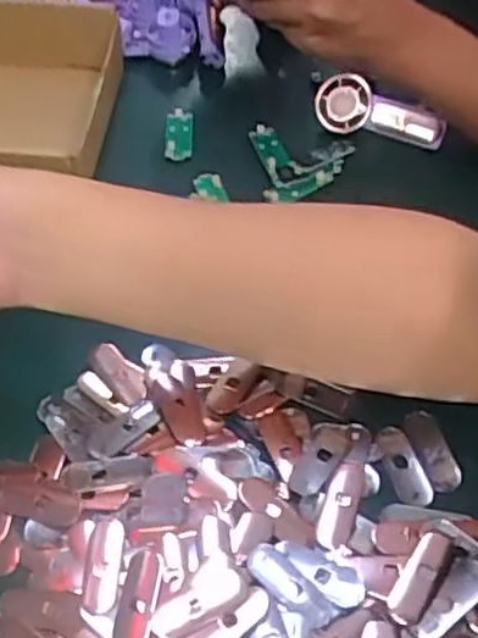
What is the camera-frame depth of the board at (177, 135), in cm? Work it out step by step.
Opposite edges: (179, 108), (177, 163)
Physical span parallel to the image plane: about 4.1 cm
Span in the image = sqrt((179 - 177)^2 + (163 - 108)^2) = 55 px
Focal length: about 790 px
Distance from the camera = focal length * physical span / span in the image = 790 * 4.1 / 55 = 58.9 cm
